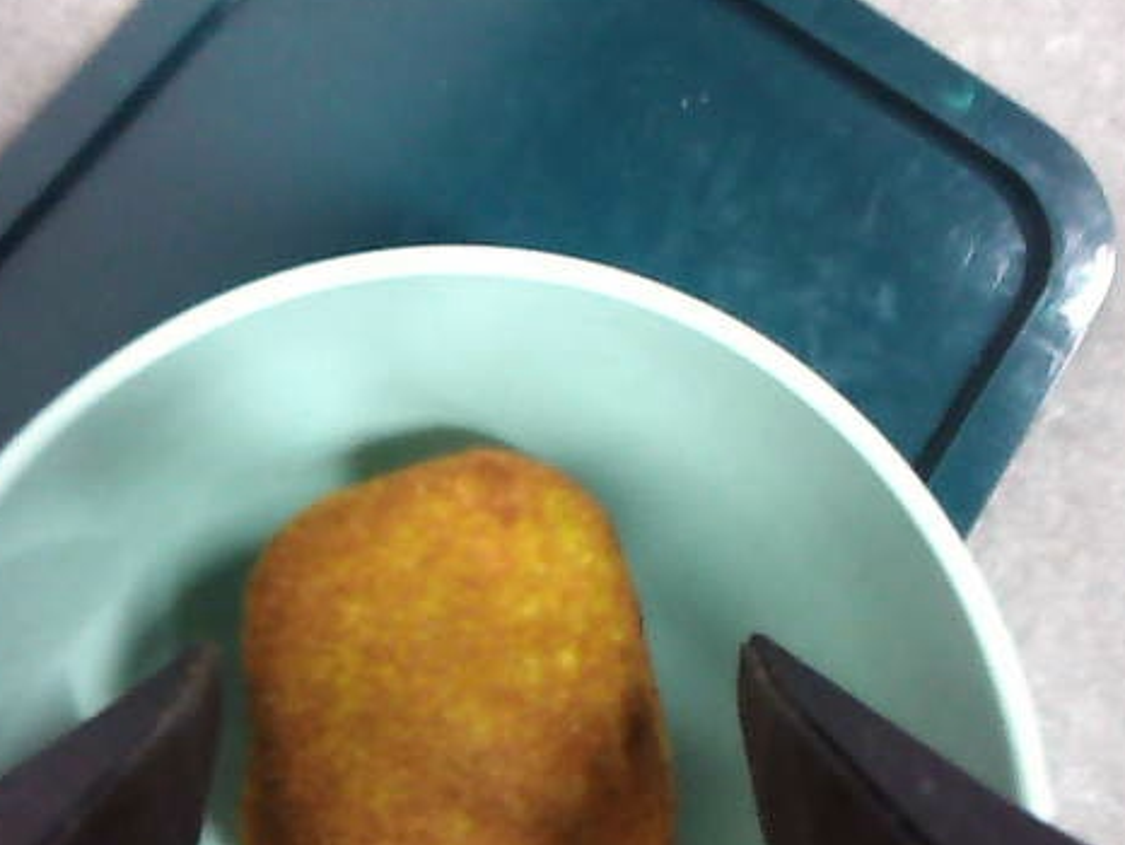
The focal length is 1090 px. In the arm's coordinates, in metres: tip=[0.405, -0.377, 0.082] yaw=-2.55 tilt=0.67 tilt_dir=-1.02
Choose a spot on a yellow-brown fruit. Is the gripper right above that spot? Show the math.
Yellow-brown fruit: pixel (457, 730)
Where the gripper would land: (493, 672)
Offset right in the picture ~ -0.004 m
Offset up in the picture ~ -0.006 m
Picture right, in the arm's axes = (cos(yaw), sin(yaw)) = (cos(-2.55), sin(-2.55)) = (-0.830, -0.558)
Picture up, in the arm's axes = (-sin(yaw), cos(yaw)) = (0.558, -0.830)
Move = offset right * picture right + offset up * picture up = -0.004 * (-0.830, -0.558) + (-0.006) * (0.558, -0.830) = (0.000, 0.007) m
New position = tip + move = (0.405, -0.377) + (0.000, 0.007) = (0.405, -0.370) m
Distance to move = sqrt(0.000**2 + 0.007**2) = 0.007 m
Lined up (within 0.02 m)? 0.007 < 0.02, so yes
